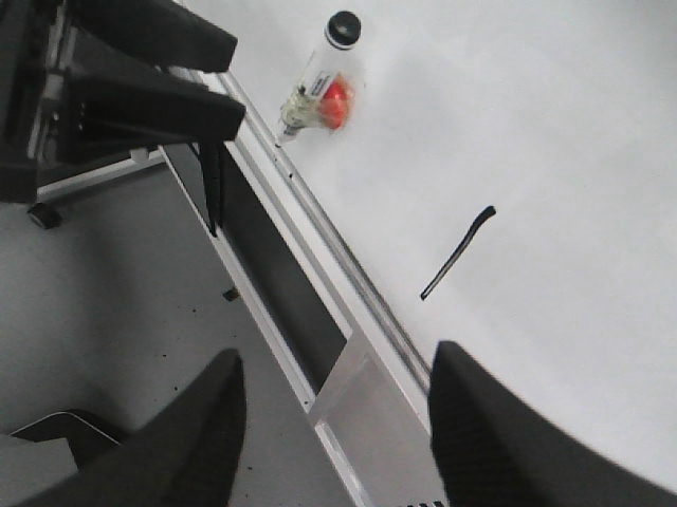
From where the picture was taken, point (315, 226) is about 416 mm away.
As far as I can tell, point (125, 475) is 66 mm from the camera.
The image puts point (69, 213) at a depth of 1300 mm.
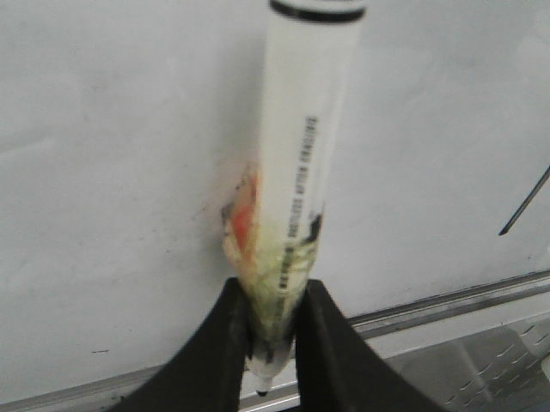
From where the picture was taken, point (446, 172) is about 139 mm away.
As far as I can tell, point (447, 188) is 146 mm from the camera.
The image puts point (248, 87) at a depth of 95 mm.
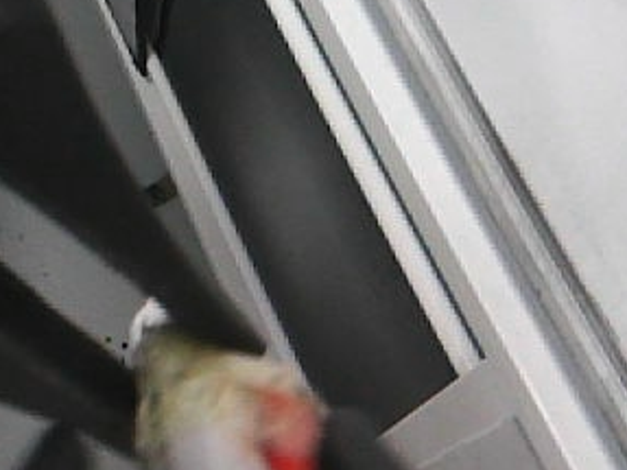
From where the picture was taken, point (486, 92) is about 300 mm away.
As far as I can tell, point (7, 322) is 146 mm from the camera.
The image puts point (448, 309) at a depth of 388 mm.
